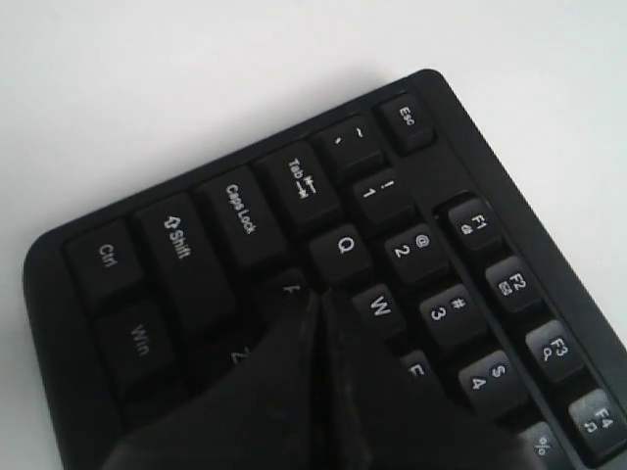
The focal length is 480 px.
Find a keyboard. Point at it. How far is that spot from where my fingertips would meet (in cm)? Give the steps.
Where the fingertips would meet: at (319, 351), depth ~ 12.0 cm
Keyboard: at (382, 200), depth ~ 13.6 cm
Ahead = object depth - fingertip depth = 13.6 - 12.0 = 1.6 cm
Right of the fingertips ~ 1.8 cm
Down from the fingertips ~ -3.8 cm
Total distance = sqrt(ahead**2 + right**2 + down**2) = sqrt(1.6**2 + 1.8**2 + (-3.8)**2) = 4.5 cm
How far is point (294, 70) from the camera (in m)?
0.172
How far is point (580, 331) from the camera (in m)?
0.128
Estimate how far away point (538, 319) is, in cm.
12.7
